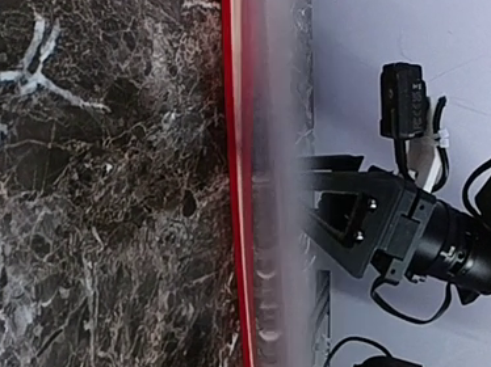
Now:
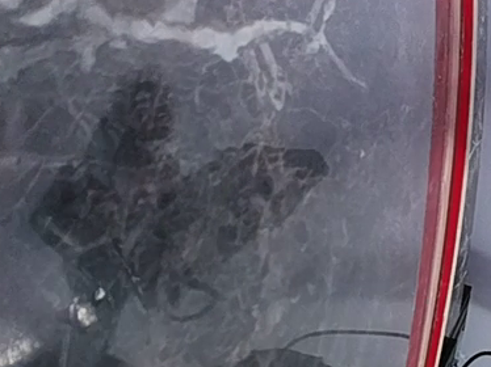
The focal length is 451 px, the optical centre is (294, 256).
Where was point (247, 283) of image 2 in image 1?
out of view
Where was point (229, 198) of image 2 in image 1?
out of view
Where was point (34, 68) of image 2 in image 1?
out of view
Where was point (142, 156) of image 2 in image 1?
out of view
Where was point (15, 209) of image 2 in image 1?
out of view
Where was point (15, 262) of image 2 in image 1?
out of view
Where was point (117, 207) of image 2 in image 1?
out of view
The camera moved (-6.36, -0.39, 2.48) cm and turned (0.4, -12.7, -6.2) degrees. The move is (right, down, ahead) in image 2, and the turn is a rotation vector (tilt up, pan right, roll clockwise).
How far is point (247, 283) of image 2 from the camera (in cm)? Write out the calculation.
Match in image 1: out of view, so can't triangulate
Depth by eye ≈ 12.8 cm
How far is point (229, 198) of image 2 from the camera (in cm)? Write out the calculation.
Match in image 1: out of view, so can't triangulate
Depth by eye ≈ 11.3 cm
